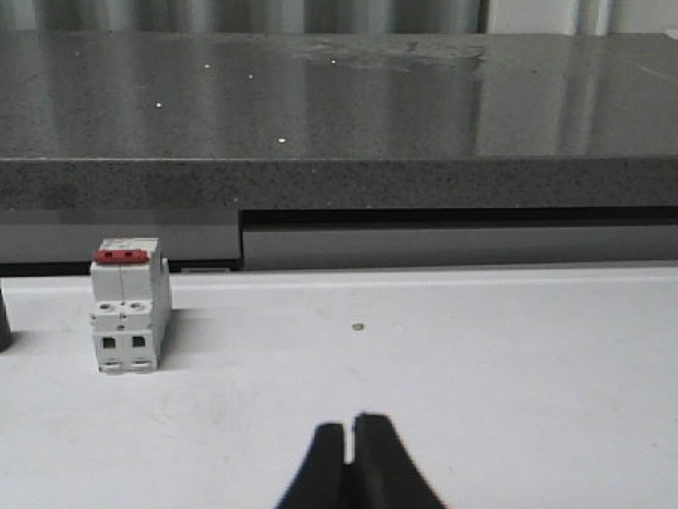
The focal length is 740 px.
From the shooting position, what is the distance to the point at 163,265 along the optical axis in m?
0.495

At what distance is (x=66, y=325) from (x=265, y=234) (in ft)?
0.519

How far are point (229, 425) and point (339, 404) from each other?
65 millimetres

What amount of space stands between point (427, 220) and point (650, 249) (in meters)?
0.188

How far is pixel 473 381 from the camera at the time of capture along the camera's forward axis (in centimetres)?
45.6

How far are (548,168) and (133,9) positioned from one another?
0.706m

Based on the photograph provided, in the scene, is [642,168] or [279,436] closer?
[279,436]

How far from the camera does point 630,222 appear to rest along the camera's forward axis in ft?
1.960

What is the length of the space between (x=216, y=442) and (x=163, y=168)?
0.217m

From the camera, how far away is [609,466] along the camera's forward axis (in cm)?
38.8

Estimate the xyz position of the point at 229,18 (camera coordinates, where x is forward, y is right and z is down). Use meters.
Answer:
(1.048, -0.153, -0.330)

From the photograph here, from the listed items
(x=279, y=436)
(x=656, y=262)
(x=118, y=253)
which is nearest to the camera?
(x=279, y=436)

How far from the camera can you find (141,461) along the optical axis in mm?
386

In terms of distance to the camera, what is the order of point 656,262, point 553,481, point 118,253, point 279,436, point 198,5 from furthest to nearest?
1. point 198,5
2. point 656,262
3. point 118,253
4. point 279,436
5. point 553,481

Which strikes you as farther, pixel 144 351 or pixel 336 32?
pixel 336 32

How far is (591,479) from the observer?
37.9cm

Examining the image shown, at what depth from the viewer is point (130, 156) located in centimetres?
53.3

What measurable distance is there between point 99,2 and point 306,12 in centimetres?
28.1

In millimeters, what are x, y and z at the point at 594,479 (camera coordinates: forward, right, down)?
(379, 132, 116)

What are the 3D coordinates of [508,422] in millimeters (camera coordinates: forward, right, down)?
(420, 97, 97)

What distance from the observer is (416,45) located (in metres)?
0.980

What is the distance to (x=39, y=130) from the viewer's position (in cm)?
58.8

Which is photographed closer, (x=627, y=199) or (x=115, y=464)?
(x=115, y=464)
